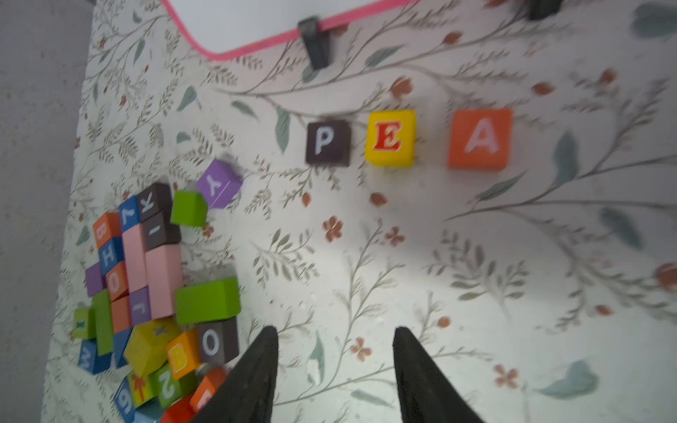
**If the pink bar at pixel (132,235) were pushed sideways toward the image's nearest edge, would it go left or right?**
left

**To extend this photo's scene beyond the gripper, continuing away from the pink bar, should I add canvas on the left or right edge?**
right

